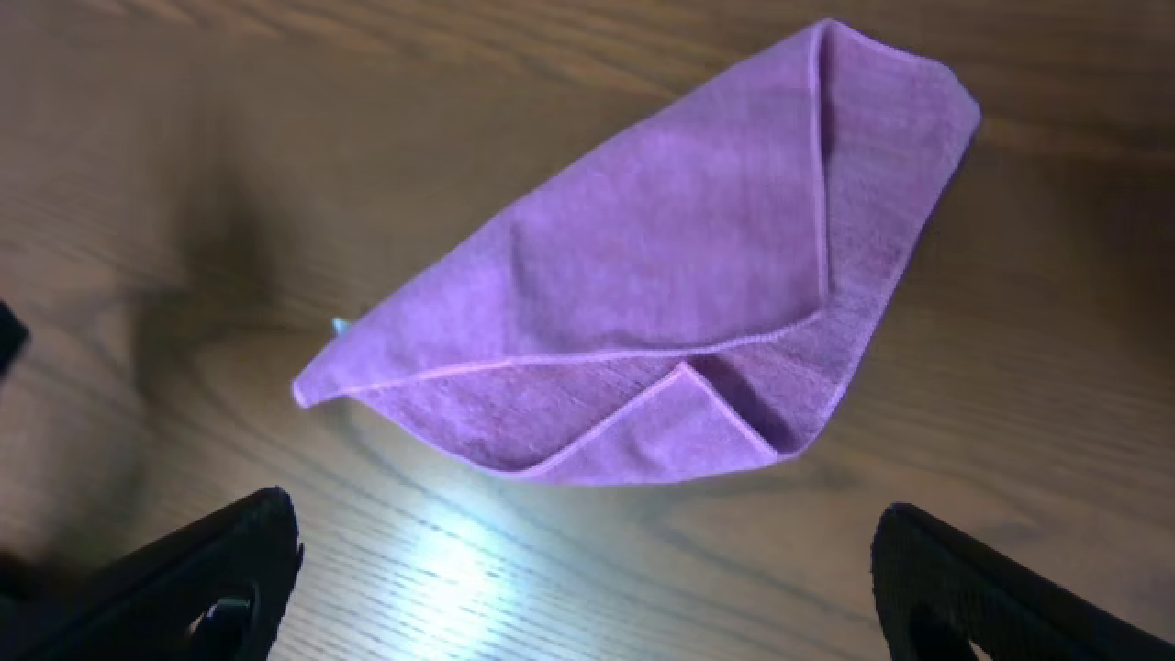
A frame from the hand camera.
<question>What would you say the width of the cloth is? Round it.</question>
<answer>19 cm</answer>
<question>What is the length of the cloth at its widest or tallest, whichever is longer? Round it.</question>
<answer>32 cm</answer>
